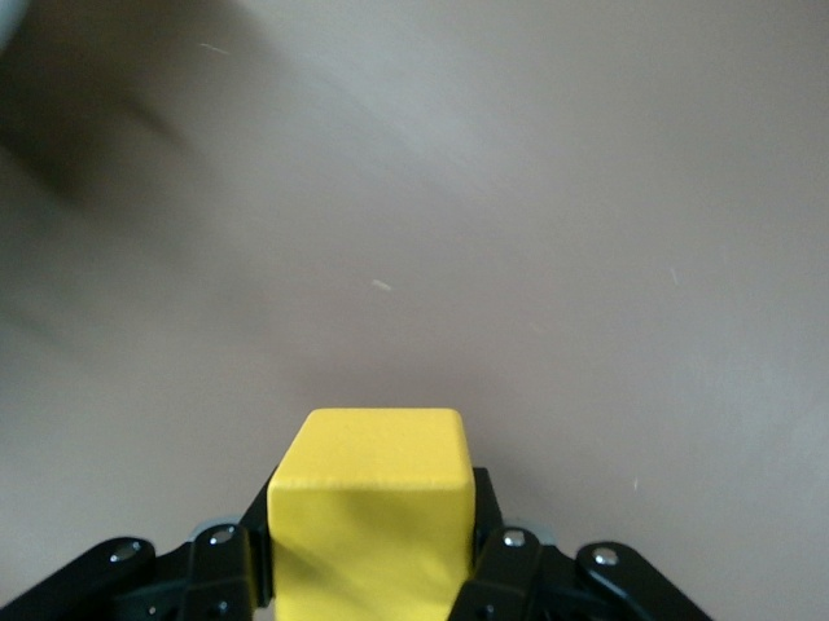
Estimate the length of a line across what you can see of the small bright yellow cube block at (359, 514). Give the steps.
Actual span ≈ 4.9 cm
Opposite edges: (268, 514), (473, 514)
Span in pixels = 473 - 268 = 205 px
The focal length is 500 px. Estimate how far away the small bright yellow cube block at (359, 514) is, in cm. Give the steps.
Depth = focal length × actual span / span in pixels = 500 × 4.9 / 205 = 12.0 cm
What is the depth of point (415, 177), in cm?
33.1
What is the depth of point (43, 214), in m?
0.34
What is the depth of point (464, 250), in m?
0.34
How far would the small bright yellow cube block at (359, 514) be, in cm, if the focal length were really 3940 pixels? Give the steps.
Depth = focal length × actual span / span in pixels = 3940 × 4.9 / 205 = 94.2 cm
